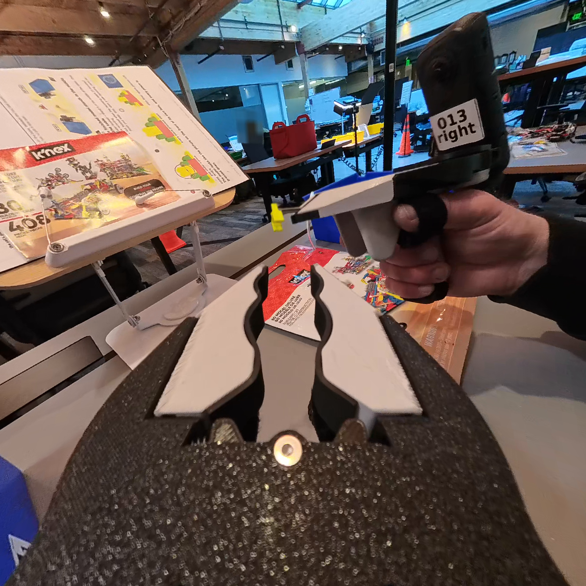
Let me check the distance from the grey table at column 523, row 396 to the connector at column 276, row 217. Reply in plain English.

The actual distance between the grey table at column 523, row 396 and the connector at column 276, row 217 is close to 0.267 m.

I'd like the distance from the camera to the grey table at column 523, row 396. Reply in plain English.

Relative to the camera, the grey table at column 523, row 396 sits at a depth of 0.221 m.

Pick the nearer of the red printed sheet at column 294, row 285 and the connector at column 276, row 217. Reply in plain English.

Between the red printed sheet at column 294, row 285 and the connector at column 276, row 217, the one that comes first in depth is the connector.

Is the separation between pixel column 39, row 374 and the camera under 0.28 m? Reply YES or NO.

NO

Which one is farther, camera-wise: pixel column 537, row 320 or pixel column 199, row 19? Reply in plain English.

Comparing how far pixel column 537, row 320 and pixel column 199, row 19 are from the camera, the farther is pixel column 199, row 19.

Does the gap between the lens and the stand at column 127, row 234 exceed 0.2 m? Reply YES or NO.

YES

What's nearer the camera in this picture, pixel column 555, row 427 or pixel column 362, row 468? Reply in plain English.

From the camera's viewpoint, the closer of pixel column 555, row 427 and pixel column 362, row 468 is pixel column 362, row 468.

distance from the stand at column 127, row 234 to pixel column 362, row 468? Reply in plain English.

Pixel column 362, row 468 lies at a distance from the stand at column 127, row 234 of about 0.353 m.

